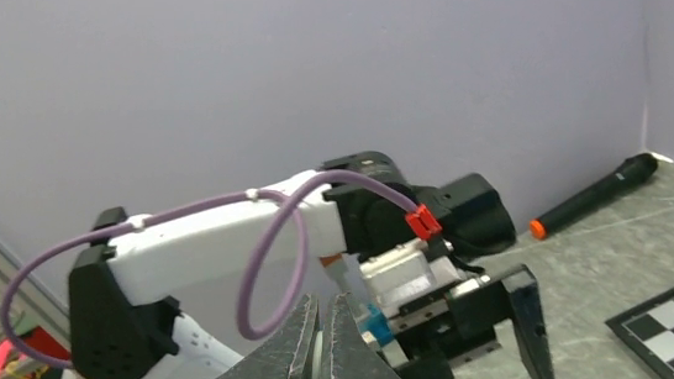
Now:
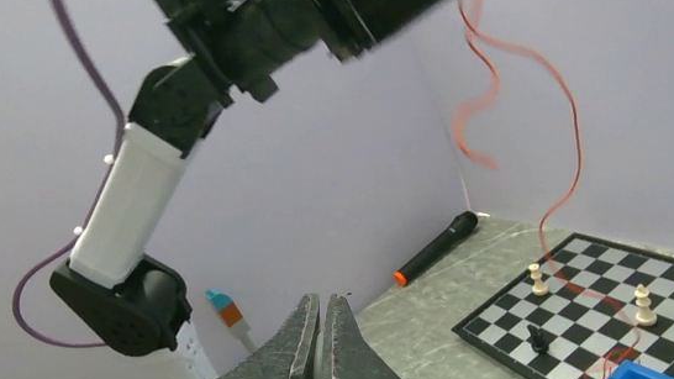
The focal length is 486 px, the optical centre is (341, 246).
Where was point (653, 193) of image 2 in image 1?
out of view
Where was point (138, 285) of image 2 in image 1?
moved
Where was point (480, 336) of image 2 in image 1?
[648, 344]
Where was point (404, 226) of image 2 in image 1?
[554, 161]
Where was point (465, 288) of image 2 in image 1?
[628, 262]
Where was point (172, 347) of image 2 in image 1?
moved
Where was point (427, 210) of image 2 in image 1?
[589, 144]
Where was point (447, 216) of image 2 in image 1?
[615, 155]
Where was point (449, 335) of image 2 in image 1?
[598, 325]
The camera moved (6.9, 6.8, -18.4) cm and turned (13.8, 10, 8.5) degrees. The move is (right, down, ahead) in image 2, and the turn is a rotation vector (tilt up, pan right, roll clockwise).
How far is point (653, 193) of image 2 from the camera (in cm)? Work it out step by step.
Same point in image 1: out of view, so can't triangulate
Depth by eye ≈ 77.8 cm
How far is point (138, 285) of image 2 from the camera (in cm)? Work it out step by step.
Same point in image 1: it moved, so can't triangulate
Depth by eye ≈ 50.9 cm
